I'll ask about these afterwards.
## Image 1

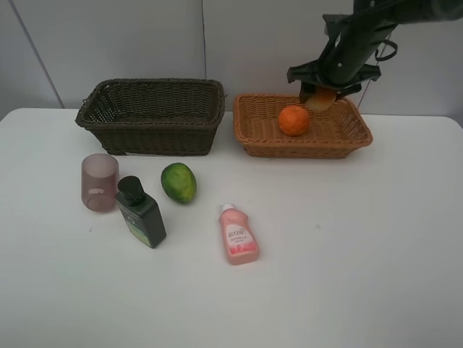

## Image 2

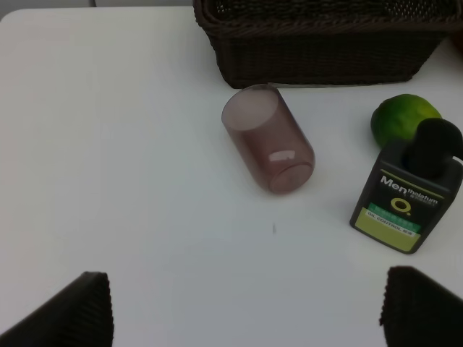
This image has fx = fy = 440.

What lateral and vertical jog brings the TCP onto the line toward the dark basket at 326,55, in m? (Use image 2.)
right: 0.099, up: 0.008
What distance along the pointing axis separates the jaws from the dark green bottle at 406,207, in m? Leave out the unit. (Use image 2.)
0.211
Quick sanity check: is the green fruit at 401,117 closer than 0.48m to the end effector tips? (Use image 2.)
yes
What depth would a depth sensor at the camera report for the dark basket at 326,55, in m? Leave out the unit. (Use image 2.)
0.487
